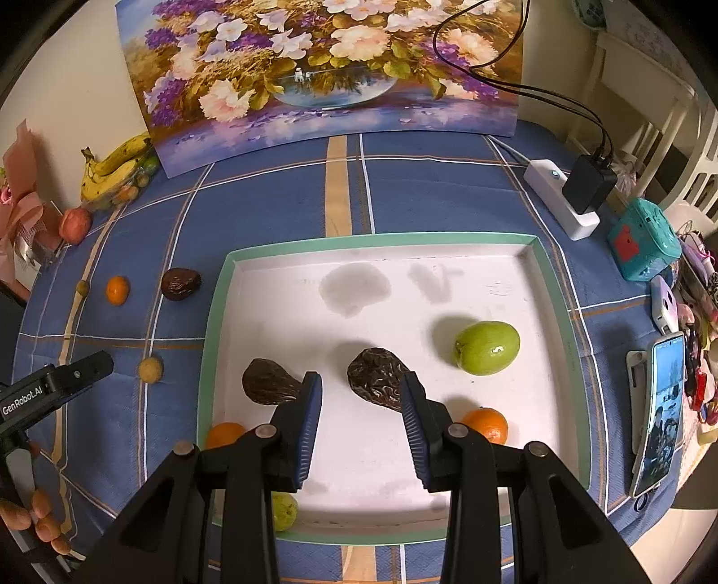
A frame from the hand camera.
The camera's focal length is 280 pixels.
Along the camera's viewing axis, the spot at (326, 195) is 28.0 cm out.
Along the camera's viewing axis, the spot at (522, 235) is 21.4 cm out.
Along the camera's viewing axis, the spot at (453, 241) is 22.6 cm out.
Along the camera's viewing axis, the spot at (416, 206) is 26.6 cm out.
Along the camera's viewing axis, the spot at (354, 289) is 23.3 cm out.
Along the camera's viewing axis, the spot at (566, 318) is 18.0 cm out.
